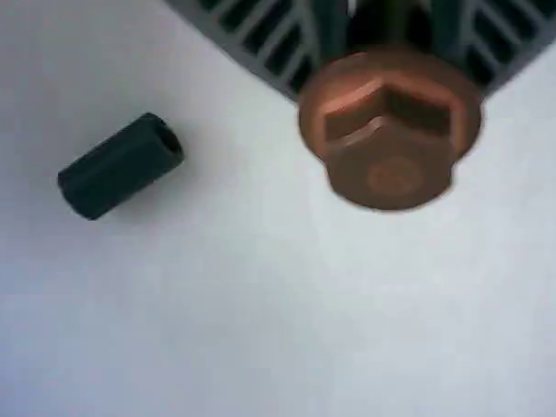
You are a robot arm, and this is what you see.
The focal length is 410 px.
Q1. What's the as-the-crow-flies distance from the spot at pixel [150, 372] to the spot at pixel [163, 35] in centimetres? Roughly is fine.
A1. 22 centimetres

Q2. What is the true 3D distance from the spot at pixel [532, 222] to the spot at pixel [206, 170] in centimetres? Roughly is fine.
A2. 23 centimetres

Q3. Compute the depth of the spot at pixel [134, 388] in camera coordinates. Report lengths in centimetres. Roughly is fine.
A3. 26 centimetres

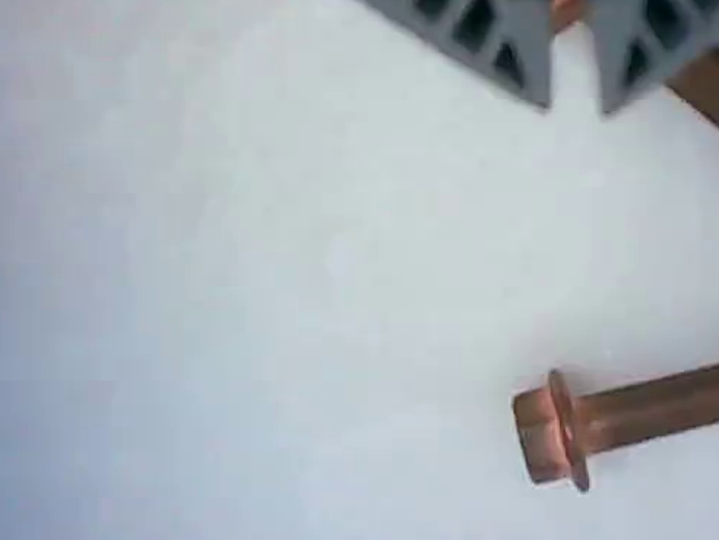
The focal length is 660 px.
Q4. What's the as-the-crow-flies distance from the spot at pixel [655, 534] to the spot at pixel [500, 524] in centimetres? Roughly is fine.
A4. 4 centimetres

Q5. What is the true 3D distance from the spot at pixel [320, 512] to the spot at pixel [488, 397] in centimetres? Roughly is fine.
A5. 6 centimetres

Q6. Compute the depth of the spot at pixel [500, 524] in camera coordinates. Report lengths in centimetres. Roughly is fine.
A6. 20 centimetres

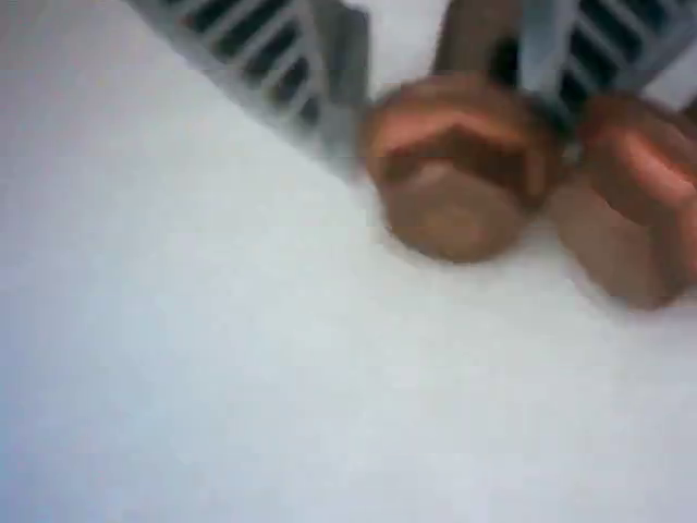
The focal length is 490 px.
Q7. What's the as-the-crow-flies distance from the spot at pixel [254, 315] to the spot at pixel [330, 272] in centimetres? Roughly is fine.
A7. 3 centimetres

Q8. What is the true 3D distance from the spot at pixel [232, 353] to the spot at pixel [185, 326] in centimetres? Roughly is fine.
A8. 2 centimetres

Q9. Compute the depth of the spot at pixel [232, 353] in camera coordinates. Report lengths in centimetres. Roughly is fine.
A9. 16 centimetres

